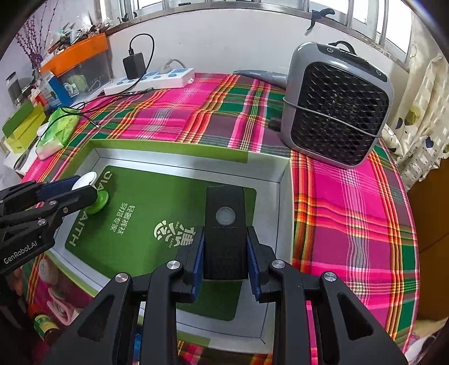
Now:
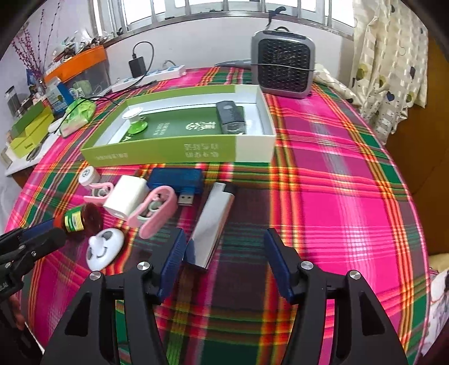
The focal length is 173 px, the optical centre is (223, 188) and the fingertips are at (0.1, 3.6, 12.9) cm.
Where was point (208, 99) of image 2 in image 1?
[202, 164]
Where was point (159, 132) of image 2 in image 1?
[118, 227]
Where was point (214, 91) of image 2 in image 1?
[214, 156]
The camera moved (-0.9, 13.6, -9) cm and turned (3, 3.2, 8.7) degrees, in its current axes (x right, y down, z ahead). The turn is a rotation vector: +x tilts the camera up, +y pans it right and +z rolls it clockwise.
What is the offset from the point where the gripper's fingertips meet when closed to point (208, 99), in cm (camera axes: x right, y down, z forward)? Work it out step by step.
Same point in image 1: (202, 164)
Lens distortion: too large to triangulate
Estimated depth ≈ 25.6 cm
Right of the camera ≈ -2.5 cm
Down from the camera ≈ -14.6 cm
Offset = (right, down, depth) − fingertips = (-2.5, -14.6, 25.6) − (0.1, 3.6, 12.9) = (-2.6, -18.2, 12.7) cm
Between the fingers? no
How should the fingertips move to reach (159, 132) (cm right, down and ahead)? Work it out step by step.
Same point in image 1: (118, 227)
Lens distortion: too large to triangulate
Estimated depth ≈ 22.1 cm
Right of the camera ≈ -9.0 cm
Down from the camera ≈ -7.8 cm
Offset = (right, down, depth) − fingertips = (-9.0, -7.8, 22.1) − (0.1, 3.6, 12.9) = (-9.1, -11.4, 9.2) cm
Between the fingers? no
